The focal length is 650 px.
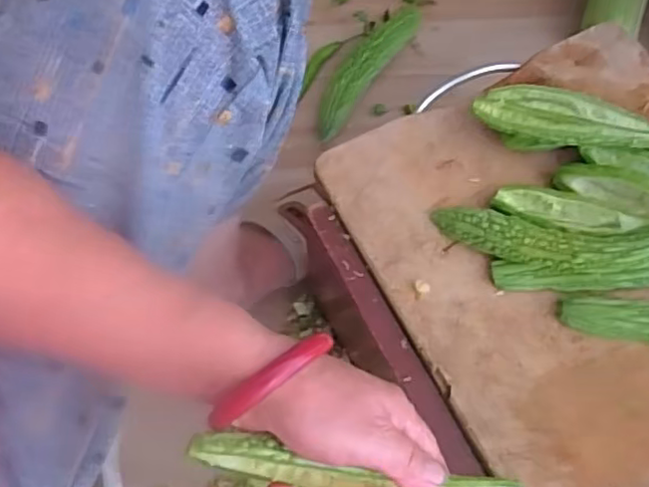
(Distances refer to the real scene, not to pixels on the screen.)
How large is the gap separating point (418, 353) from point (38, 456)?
24.4cm

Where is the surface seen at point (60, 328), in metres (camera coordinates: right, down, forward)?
(-0.127, 0.041, 0.314)

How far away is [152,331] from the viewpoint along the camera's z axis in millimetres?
313

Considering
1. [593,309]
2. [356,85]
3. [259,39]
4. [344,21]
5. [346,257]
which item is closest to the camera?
[259,39]

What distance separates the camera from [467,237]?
0.463m

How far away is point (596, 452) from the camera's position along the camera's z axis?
1.355 feet

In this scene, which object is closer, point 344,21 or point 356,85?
point 356,85

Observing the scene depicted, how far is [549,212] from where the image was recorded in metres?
0.472

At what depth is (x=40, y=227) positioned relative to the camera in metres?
0.306

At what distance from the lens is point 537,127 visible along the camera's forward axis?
472mm

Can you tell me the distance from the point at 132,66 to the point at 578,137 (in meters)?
0.308

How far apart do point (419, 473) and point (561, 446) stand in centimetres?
14.2

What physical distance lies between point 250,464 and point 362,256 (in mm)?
194

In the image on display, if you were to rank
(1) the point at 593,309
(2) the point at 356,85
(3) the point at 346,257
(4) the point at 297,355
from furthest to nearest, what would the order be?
(2) the point at 356,85 > (3) the point at 346,257 > (1) the point at 593,309 > (4) the point at 297,355

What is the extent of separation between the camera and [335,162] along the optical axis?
50.1 cm

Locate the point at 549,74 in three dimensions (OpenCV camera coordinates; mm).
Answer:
(186, -140, 531)

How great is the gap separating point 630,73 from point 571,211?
0.478 feet

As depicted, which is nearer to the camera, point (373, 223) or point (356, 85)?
point (373, 223)

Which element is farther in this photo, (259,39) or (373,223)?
(373,223)

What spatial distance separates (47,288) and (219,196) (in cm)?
12.2

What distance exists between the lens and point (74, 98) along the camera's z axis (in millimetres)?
333

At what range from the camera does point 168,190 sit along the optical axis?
1.214 feet

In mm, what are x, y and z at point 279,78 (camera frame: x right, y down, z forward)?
(-26, -95, 375)
